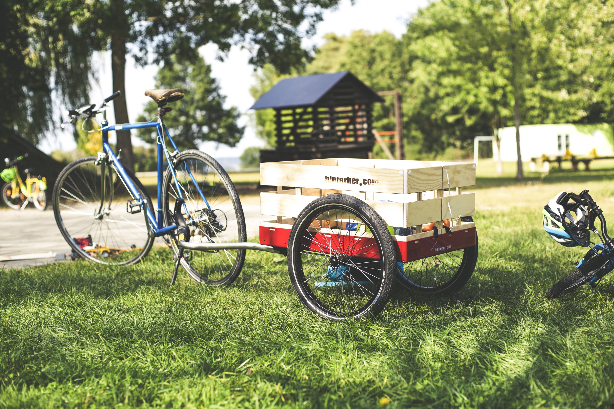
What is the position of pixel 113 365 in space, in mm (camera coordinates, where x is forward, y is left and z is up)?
(2664, 964, -805)

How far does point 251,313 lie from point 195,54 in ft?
45.1

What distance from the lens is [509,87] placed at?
64.1 ft

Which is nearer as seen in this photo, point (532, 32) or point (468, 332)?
point (468, 332)

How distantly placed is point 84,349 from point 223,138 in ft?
158

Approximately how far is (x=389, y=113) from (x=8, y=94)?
3257 centimetres

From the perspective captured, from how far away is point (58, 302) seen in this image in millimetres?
3748

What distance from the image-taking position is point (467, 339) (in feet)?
9.53

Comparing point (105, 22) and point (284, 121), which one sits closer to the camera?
point (105, 22)

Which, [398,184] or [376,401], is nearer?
[376,401]

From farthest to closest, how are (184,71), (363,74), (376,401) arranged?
(184,71)
(363,74)
(376,401)

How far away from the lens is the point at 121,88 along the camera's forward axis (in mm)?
15859

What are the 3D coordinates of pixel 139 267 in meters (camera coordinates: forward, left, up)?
(4.84, 1.52, -0.57)

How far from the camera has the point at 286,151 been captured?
603 inches

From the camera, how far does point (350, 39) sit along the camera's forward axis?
47969mm

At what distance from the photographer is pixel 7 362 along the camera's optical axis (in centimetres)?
272

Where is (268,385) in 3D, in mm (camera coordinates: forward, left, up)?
(2418, 176, -819)

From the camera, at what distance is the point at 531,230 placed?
6371mm

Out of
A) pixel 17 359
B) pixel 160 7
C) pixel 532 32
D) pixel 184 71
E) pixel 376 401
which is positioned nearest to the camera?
pixel 376 401

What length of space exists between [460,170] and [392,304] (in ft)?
3.30

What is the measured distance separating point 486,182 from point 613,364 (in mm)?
16186

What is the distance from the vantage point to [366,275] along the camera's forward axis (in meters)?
3.46

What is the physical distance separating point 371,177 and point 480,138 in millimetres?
36013
